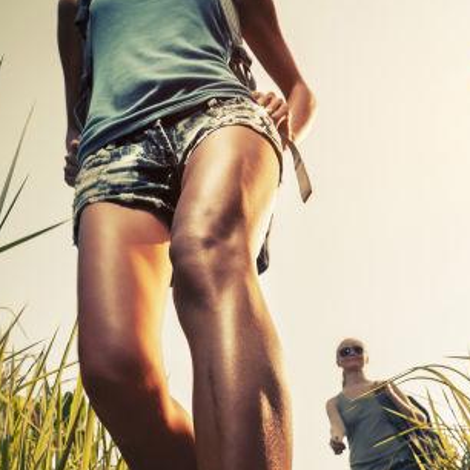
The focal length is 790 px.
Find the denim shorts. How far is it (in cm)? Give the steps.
Location: (163, 158)
Edges: (74, 203), (264, 109)
Size in pixels = √((264 − 74)² + (203 − 109)²) = 212 px
Actual size ≈ 36.5 cm
Distance from the camera = focal length × actual size / size in pixels = 790 × 36.5 / 212 = 136.0 cm
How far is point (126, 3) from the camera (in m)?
1.607
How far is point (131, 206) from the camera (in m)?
1.340
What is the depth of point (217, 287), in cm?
112.6
